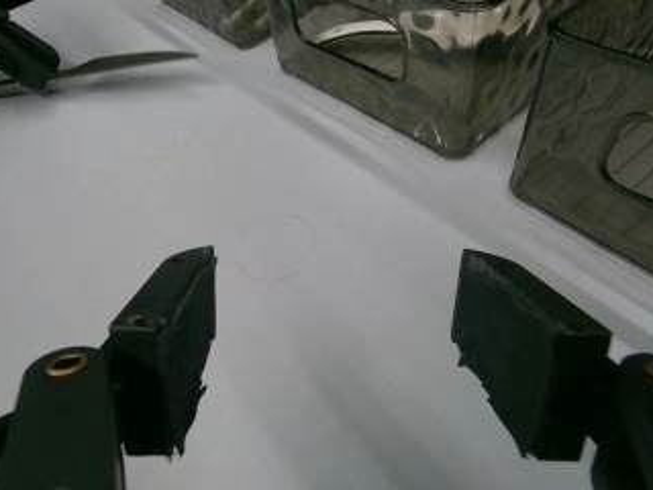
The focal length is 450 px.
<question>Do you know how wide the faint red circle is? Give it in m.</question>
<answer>0.04m</answer>
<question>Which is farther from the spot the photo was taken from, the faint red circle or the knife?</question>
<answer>The knife</answer>
